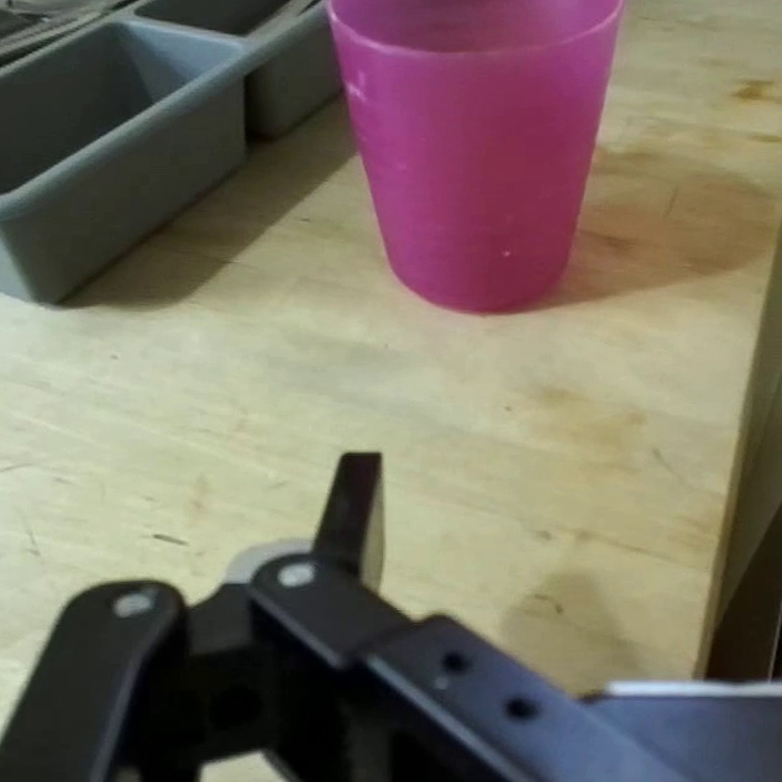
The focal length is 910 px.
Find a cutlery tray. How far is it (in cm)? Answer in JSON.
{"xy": [136, 204], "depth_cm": 28.8}
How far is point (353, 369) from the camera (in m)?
0.26
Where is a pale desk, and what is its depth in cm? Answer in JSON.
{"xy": [26, 433], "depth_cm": 23.9}
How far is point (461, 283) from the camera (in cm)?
26.3
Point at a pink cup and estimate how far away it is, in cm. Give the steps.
Location: (477, 147)
Edge pixels: (345, 95), (596, 144)
Size in the image = sqrt((596 - 345)^2 + (144 - 95)^2) = 256 px
True size: about 6.8 cm
Depth = focal length * true size / size in the image = 910 * 6.8 / 256 = 24.2 cm
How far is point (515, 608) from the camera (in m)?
0.20
